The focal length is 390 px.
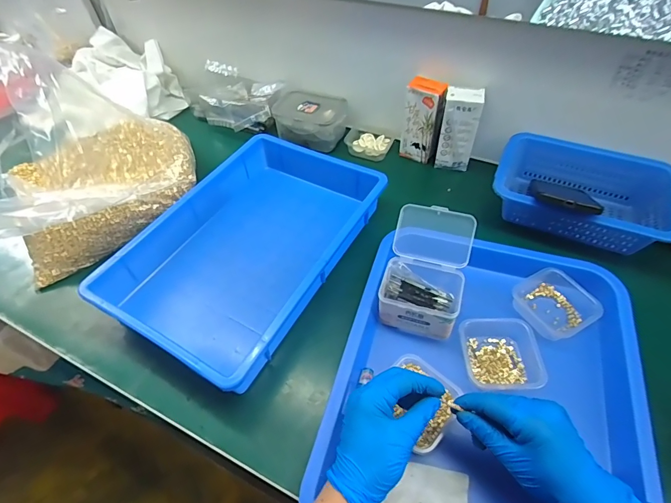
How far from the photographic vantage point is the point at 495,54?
0.75m

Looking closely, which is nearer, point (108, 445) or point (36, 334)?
point (36, 334)

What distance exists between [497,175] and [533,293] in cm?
17.0

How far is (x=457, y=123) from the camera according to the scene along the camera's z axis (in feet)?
1.99

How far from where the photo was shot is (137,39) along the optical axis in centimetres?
83.4

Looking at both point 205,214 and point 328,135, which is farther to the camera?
point 328,135

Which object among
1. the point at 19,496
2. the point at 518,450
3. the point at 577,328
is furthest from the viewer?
the point at 19,496

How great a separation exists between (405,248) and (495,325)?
0.15 metres

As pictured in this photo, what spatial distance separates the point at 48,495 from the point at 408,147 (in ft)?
4.44

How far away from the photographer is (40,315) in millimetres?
514

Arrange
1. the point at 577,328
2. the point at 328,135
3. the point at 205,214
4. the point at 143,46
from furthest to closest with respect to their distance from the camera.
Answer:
1. the point at 143,46
2. the point at 328,135
3. the point at 205,214
4. the point at 577,328

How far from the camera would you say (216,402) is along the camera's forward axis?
1.427 ft

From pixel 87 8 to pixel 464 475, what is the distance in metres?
1.10

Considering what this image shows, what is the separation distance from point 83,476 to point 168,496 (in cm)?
27.0

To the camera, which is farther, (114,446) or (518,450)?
(114,446)

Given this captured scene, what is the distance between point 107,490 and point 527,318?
1.22 meters

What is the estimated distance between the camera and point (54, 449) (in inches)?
45.51

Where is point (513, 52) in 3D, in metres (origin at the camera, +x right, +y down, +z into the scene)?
(0.325, -0.365, 0.715)

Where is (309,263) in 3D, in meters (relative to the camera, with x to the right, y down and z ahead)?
(-0.036, 0.016, 0.533)

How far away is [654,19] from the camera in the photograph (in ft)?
2.46

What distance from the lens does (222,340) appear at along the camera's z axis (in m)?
0.48

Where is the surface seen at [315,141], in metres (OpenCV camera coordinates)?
(-0.036, -0.200, 0.708)

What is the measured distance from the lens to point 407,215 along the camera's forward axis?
50.0 cm
